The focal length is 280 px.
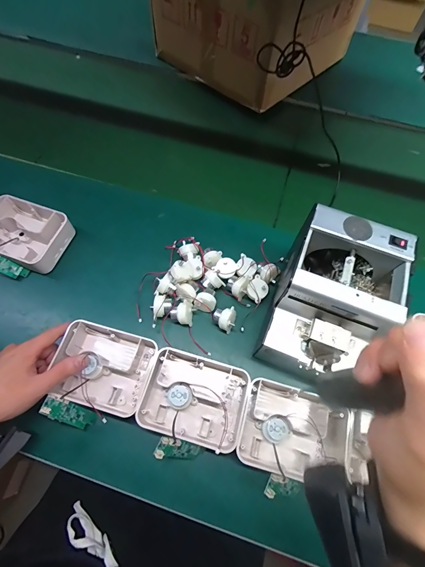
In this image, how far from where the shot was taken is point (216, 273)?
0.44m

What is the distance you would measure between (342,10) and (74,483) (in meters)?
1.04

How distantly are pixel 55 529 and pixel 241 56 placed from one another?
0.87 m

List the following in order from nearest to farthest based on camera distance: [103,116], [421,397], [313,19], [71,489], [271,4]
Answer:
[421,397] < [71,489] < [271,4] < [313,19] < [103,116]

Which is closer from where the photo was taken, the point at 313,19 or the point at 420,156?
the point at 313,19

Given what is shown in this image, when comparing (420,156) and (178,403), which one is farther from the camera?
(420,156)

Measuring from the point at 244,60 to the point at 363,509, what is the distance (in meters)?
0.73

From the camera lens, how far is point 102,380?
39.6 cm

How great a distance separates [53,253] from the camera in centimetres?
44.3

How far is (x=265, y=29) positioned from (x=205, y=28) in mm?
151

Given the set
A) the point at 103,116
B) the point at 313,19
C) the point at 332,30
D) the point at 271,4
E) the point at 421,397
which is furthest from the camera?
the point at 103,116

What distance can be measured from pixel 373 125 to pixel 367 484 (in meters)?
0.78

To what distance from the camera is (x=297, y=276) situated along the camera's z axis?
31.2 cm

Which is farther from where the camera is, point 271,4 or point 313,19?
point 313,19

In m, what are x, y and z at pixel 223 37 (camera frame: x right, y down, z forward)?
(0.023, -0.501, 0.578)

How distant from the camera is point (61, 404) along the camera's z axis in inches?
13.84

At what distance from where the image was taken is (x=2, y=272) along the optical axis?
1.468ft

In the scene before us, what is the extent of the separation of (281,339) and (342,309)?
82 millimetres

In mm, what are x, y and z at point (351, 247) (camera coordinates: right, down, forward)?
(171, -44, 347)

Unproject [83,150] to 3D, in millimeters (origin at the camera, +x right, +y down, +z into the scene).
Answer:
(-511, -528, 1124)

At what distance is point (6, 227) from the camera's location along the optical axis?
18.68 inches

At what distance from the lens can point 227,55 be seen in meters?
0.61

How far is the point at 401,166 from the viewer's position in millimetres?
709
